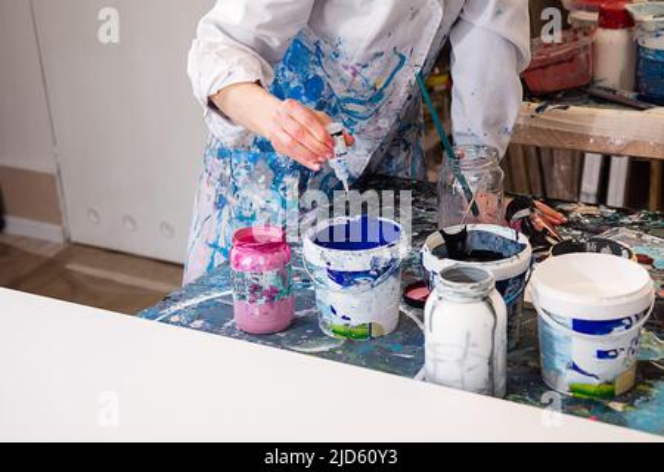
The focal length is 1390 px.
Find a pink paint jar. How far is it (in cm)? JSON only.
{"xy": [261, 280], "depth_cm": 184.6}
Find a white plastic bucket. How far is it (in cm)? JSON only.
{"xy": [590, 322], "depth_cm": 164.3}
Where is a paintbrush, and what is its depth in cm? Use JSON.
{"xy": [446, 143], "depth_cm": 197.8}
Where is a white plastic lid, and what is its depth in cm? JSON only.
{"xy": [592, 286], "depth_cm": 175.0}
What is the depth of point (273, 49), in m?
2.046
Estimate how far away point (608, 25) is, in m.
2.816
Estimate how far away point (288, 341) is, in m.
1.846
